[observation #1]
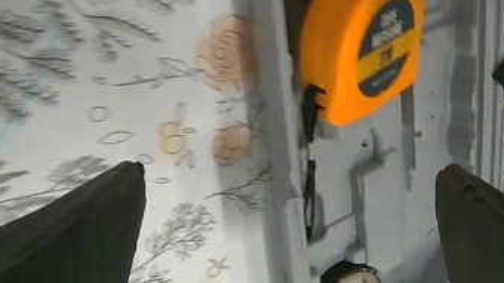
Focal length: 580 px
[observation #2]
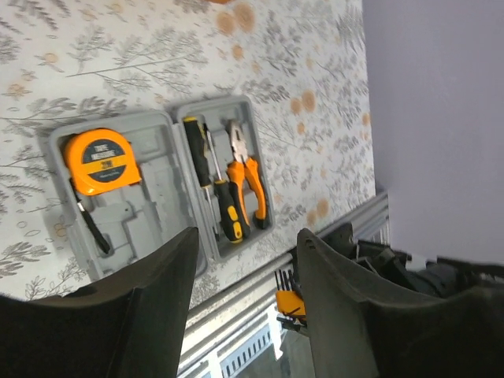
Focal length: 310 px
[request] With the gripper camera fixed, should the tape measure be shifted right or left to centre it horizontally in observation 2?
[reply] Right
